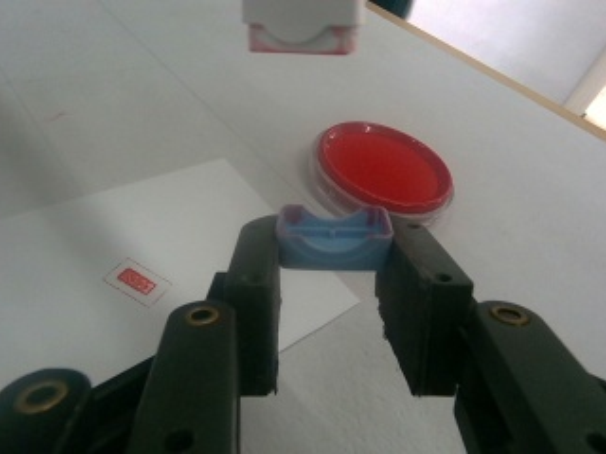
Estimate how far point (332, 173) lies from the shallow blue cap located at (332, 235) in the physical scene.
5.0 in
Straight-line distance, the white sheet located at (35, 284) to point (71, 212)?
1.4 in
Which of the white sheet located at (35, 284) and point (71, 212) is at the front, depth-wise?
The white sheet located at (35, 284)
Tell me how far into the scene the shallow blue cap located at (332, 235) sits, measured from the camera.
3.2 in
